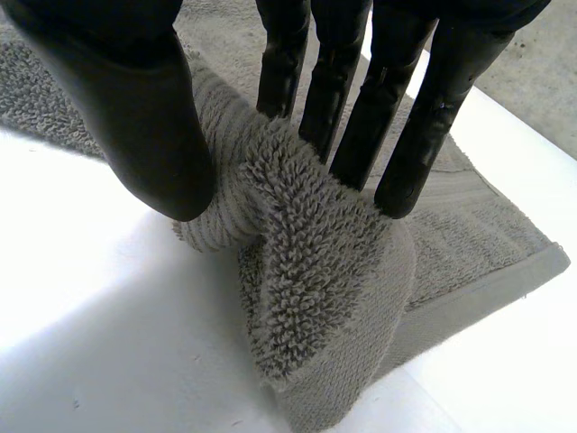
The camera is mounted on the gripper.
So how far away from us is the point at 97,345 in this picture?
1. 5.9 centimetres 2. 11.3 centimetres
2
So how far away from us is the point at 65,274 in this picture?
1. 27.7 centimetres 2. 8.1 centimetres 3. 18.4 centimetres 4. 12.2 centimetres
4
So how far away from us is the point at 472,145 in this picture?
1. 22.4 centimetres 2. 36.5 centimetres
2
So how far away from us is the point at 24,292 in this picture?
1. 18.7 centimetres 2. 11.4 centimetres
2
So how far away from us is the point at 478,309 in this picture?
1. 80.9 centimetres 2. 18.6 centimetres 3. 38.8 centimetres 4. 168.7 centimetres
2
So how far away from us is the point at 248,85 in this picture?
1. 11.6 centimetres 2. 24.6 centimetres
2
